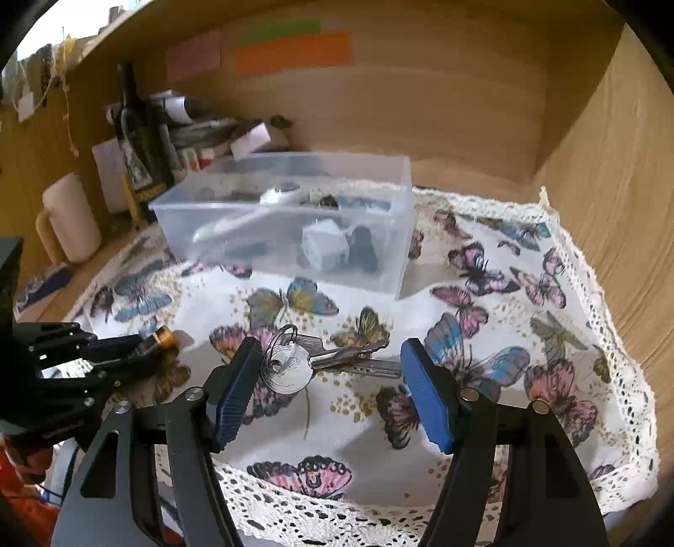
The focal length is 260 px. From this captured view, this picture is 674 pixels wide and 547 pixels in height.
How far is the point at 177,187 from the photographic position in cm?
25.1

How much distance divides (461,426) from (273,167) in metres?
0.36

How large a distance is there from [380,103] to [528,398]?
0.41 m

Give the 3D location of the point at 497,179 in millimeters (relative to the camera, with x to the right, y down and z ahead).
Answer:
(282, -168, 350)

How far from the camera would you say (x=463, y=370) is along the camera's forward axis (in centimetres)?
15.7

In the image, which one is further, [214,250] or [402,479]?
[214,250]

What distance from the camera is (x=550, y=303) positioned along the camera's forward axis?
0.638 feet

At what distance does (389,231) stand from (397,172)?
176mm

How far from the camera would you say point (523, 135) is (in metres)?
0.28

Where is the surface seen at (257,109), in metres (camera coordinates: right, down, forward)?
(-0.131, -0.303, 0.379)

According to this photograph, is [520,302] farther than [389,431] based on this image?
Yes

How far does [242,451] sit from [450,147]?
455 mm

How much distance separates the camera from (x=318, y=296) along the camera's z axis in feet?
0.71

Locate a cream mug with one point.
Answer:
(69, 219)

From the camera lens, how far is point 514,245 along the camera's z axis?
262 mm

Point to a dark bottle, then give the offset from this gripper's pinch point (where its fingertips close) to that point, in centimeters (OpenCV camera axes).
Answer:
(136, 139), offset (-28.6, -24.2, 13.2)

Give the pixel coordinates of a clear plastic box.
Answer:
(290, 223)

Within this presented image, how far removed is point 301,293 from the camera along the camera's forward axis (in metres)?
0.22

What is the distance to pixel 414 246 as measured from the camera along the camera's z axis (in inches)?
10.38
